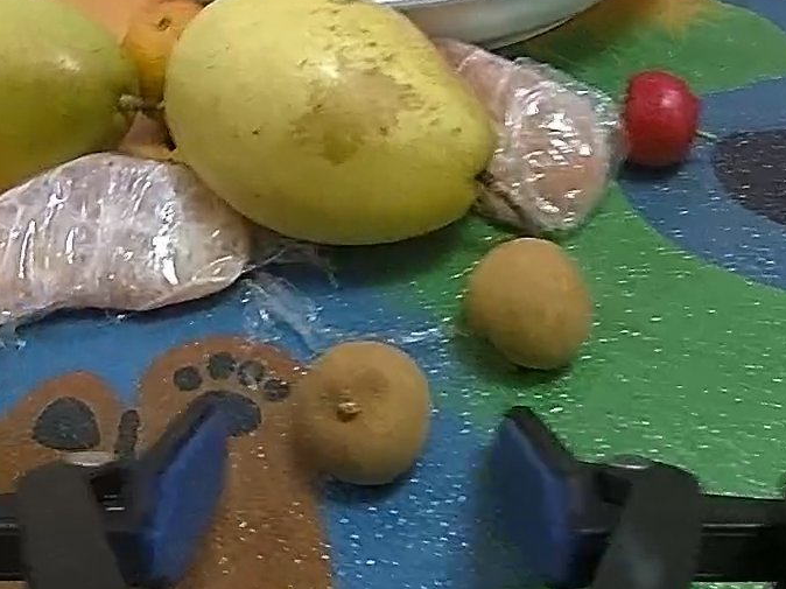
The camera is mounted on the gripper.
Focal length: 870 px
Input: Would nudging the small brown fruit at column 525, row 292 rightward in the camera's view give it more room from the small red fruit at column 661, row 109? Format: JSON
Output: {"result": "no"}
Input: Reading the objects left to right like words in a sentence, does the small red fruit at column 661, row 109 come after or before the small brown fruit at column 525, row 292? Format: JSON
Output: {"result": "after"}
